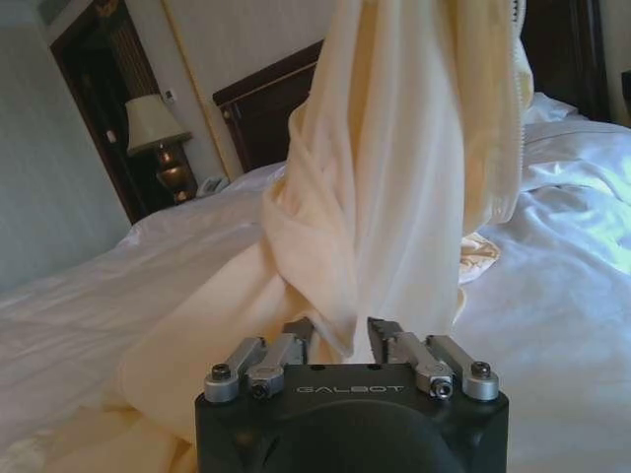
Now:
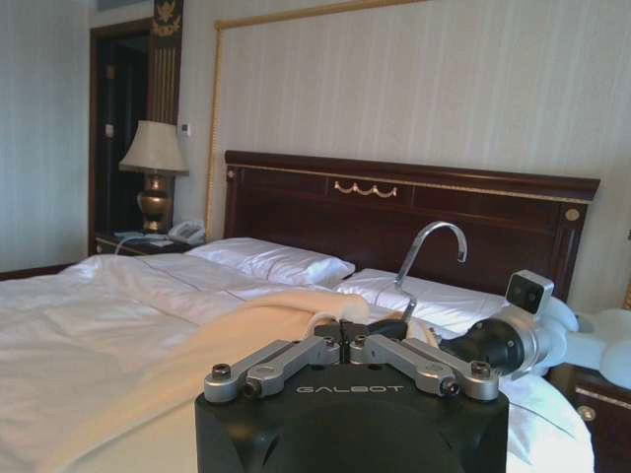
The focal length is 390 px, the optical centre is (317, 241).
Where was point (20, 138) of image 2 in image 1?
[41, 173]
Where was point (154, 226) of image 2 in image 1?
[182, 195]
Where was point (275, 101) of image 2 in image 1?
[235, 21]
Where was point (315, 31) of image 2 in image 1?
out of view
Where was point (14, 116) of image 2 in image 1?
[27, 155]
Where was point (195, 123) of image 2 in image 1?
[176, 86]
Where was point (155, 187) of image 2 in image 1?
[167, 160]
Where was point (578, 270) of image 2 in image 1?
[607, 27]
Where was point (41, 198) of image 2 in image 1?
[84, 219]
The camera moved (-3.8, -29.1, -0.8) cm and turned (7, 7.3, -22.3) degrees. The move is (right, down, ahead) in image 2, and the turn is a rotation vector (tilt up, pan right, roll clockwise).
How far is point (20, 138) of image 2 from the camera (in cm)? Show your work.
In image 1: (41, 173)
Lens distortion: small
Corrected for the turn = (41, 173) rotated by (-7, -7.3, 22.3) degrees = (13, 100)
Disparity in y = 100 - 138 = -38 px
Pixels from centre = 100 - 241 = -141 px
Depth = (focal length * move down - pixels from centre * move ahead) / disparity = (390 * (-29.1) - (-141) * (-0.8)) / (-38) = (-11349 - 112.8) / (-38) = -11461.8 / (-38) = 301.6 cm
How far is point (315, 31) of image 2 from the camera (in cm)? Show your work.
In image 1: out of view, so can't triangulate
Depth ≈ 211.1 cm
